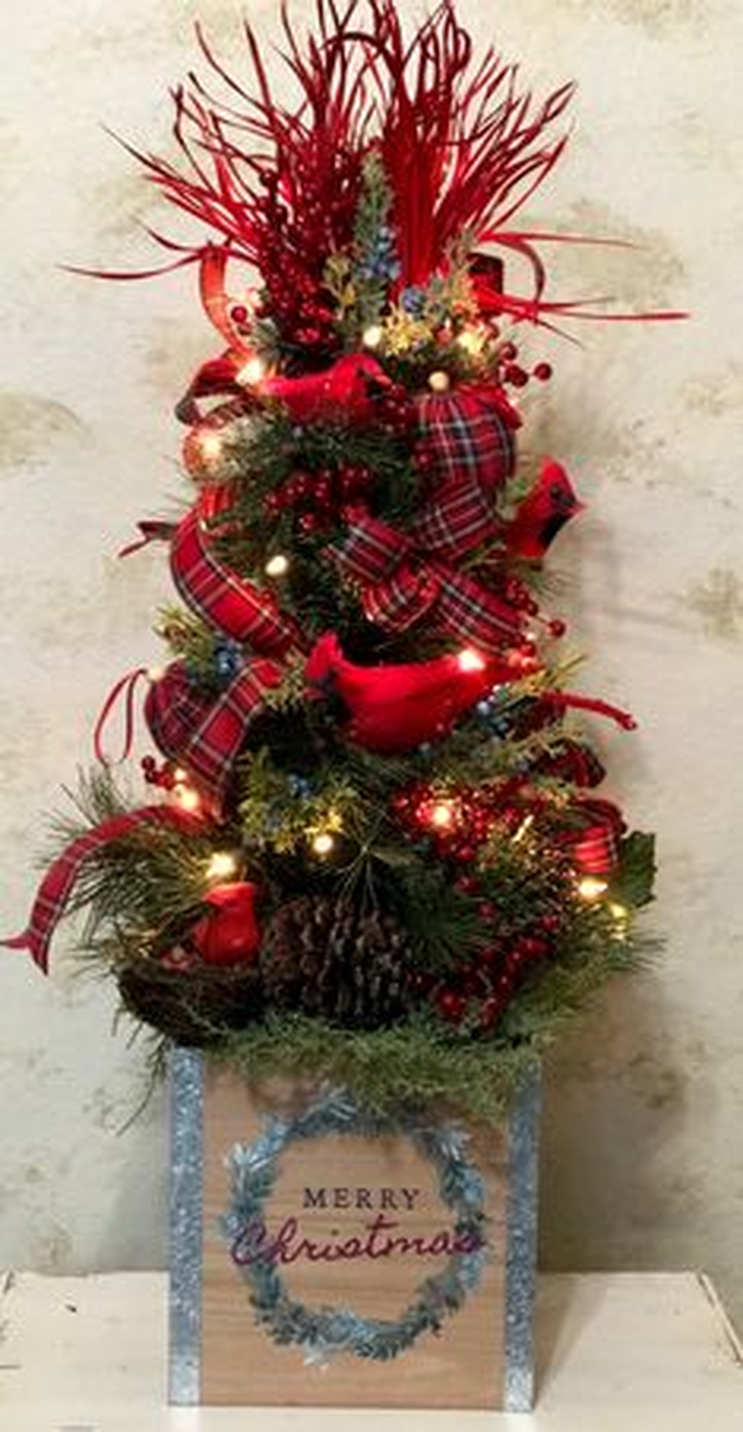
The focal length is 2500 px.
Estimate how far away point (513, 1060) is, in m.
1.20
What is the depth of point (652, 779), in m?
1.45
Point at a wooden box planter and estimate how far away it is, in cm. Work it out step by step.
Pixel: (346, 1250)
Edges: (172, 1199), (529, 1303)
Span in pixels = √((529 - 172)² + (1303 - 1199)²) = 372 px
Actual span ≈ 18.4 cm
Depth = focal length · actual span / span in pixels = 2500 · 18.4 / 372 = 123.7 cm
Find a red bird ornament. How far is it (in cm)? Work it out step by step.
Pixel: (403, 693)
Edges: (311, 693), (513, 678)
Span in pixels = √((513 - 311)² + (693 - 678)²) = 203 px
Actual span ≈ 9.8 cm
Depth = focal length · actual span / span in pixels = 2500 · 9.8 / 203 = 120.7 cm
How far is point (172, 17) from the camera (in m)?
1.39
